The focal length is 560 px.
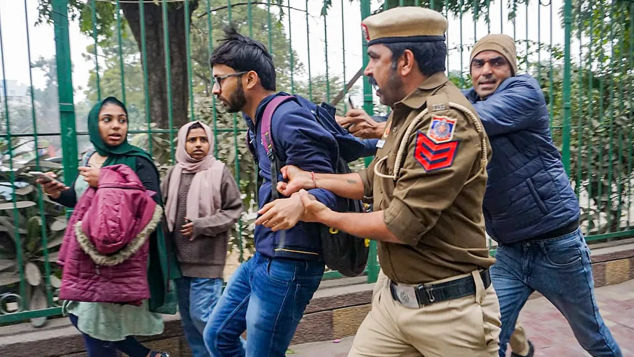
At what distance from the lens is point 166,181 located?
3.41m

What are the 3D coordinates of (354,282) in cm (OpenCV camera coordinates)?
(29, 81, 434)

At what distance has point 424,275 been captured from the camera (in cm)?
187

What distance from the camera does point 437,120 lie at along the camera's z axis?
1.73m

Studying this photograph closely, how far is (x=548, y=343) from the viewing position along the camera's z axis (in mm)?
4004

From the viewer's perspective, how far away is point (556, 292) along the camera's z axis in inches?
105

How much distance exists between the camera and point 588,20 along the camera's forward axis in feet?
16.8

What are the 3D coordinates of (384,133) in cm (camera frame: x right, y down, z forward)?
(27, -18, 228)

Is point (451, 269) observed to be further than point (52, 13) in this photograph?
No

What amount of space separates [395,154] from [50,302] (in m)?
2.62

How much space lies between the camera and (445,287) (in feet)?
6.06

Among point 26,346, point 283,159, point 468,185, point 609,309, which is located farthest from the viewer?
point 609,309

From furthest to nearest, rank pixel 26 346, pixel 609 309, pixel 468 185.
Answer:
pixel 609 309
pixel 26 346
pixel 468 185

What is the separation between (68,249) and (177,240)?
60 centimetres

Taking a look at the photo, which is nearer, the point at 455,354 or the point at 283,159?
the point at 455,354

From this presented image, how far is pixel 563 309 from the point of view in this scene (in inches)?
108

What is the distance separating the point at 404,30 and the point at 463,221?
2.15 feet

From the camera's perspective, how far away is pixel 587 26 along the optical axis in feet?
16.9

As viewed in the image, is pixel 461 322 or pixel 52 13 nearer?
pixel 461 322

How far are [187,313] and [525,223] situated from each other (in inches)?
79.5

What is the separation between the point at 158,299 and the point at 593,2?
4.61 meters

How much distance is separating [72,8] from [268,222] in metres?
2.75

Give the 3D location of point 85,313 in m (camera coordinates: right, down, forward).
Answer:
(-1.26, 0.73, 3.05)
